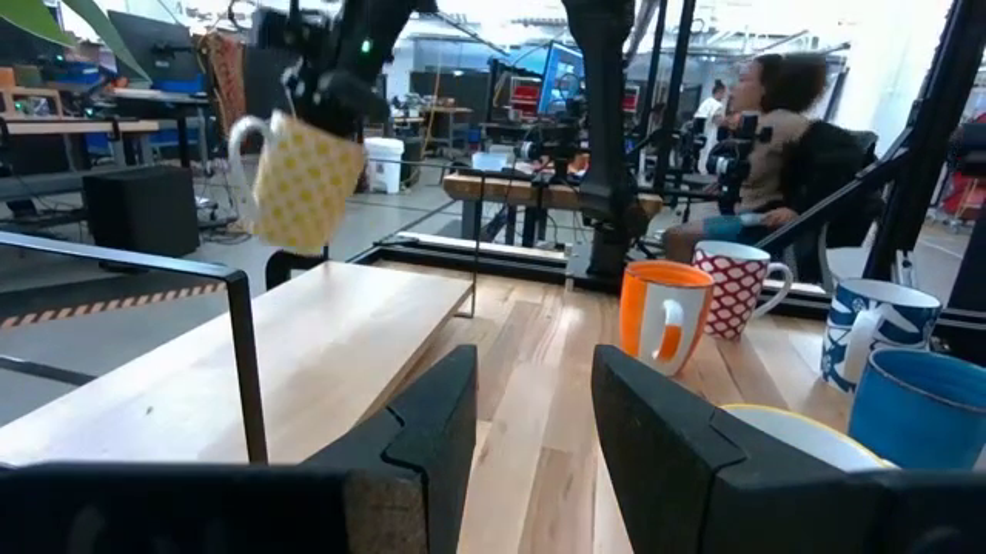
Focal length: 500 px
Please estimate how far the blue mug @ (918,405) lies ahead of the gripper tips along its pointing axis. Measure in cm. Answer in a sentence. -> The approach-axis offset between the TCP and the blue mug @ (918,405) is 16.5 cm.
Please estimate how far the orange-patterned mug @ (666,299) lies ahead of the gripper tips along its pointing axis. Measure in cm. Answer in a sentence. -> The approach-axis offset between the TCP and the orange-patterned mug @ (666,299) is 33.7 cm.
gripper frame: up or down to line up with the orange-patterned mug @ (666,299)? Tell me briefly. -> It's down in the gripper's frame.
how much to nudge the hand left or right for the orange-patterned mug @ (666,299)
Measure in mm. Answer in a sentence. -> The lateral shift required before the jaws line up with the orange-patterned mug @ (666,299) is 148 mm right.
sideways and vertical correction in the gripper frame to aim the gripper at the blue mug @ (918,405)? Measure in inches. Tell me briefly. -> It's 9.8 in right and 4.7 in down.
